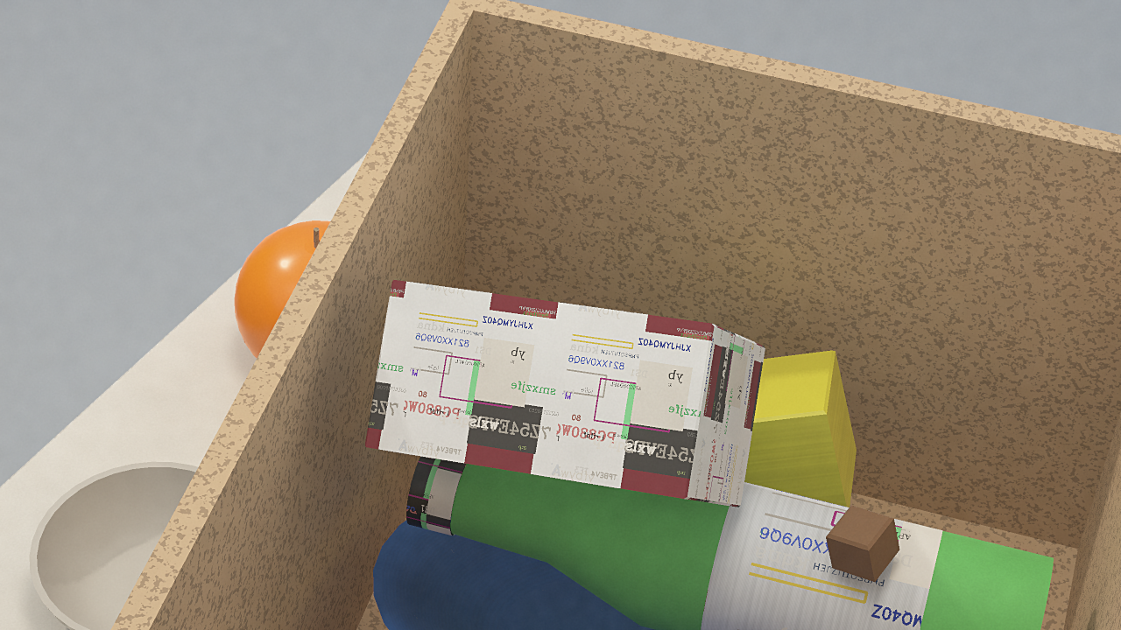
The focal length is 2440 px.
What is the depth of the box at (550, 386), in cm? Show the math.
Physical size ≈ 13.3 cm
Edges: (379, 359), (753, 420)
Size in the image = √((753 - 379)² + (420 - 359)²) = 379 px
Distance from the camera = focal length · physical size / size in the image = 2440 · 13.3 / 379 = 85.6 cm
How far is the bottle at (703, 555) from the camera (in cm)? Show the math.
Physical size ≈ 21.3 cm
Edges: (463, 536), (1049, 584)
Size in the image = √((1049 - 463)² + (584 - 536)²) = 588 px
Distance from the camera = focal length · physical size / size in the image = 2440 · 21.3 / 588 = 88.4 cm
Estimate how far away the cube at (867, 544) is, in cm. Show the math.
Physical size ≈ 2.5 cm
Edges: (829, 532), (896, 554)
Size in the image = √((896 - 829)² + (554 - 532)²) = 71 px
Distance from the camera = focal length · physical size / size in the image = 2440 · 2.5 / 71 = 85.9 cm
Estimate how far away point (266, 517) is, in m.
0.82
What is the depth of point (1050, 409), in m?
1.00
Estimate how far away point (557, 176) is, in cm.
98.7
